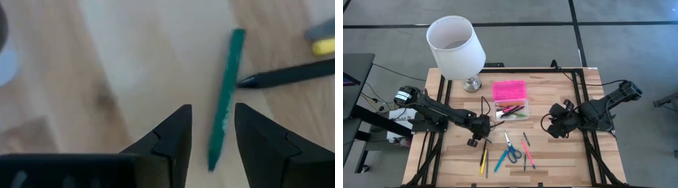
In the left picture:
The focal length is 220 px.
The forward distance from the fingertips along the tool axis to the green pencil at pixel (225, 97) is 23 millimeters.
